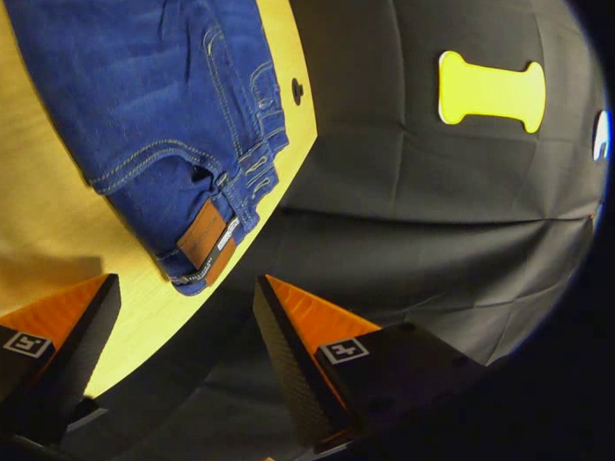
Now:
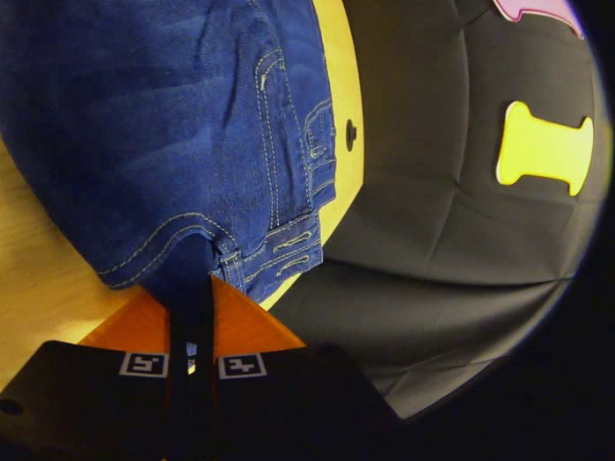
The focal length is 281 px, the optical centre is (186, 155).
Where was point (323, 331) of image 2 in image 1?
[311, 279]
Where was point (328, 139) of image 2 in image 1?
[274, 93]
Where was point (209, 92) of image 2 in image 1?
[172, 58]
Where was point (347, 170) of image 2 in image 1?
[297, 120]
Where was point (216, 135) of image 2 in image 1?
[182, 87]
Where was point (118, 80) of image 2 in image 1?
[114, 56]
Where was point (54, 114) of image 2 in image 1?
[79, 79]
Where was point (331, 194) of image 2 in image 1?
[284, 140]
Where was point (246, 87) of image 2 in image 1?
[198, 53]
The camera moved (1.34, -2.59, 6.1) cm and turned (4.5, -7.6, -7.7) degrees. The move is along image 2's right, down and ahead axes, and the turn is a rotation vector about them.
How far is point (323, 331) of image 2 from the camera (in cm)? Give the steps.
In image 1: (311, 279)
Lens distortion: too large to triangulate
Depth by eye ≈ 47.7 cm
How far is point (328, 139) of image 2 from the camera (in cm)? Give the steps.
In image 1: (274, 93)
Lens distortion: too large to triangulate
Depth by eye ≈ 29.5 cm
